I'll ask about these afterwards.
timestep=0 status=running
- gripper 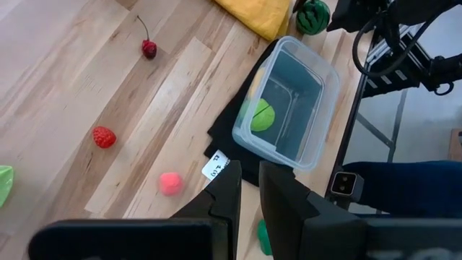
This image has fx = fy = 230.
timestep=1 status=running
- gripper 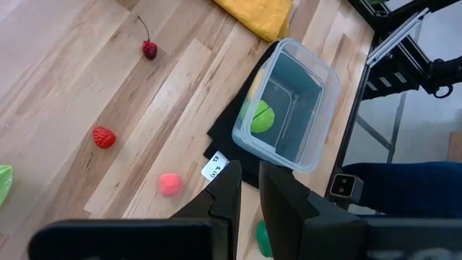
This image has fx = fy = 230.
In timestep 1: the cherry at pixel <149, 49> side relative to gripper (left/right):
left
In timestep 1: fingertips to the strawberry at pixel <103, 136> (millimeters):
233
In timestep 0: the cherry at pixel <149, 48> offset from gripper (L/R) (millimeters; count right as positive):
-124
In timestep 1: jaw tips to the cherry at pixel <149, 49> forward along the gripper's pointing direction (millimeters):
238
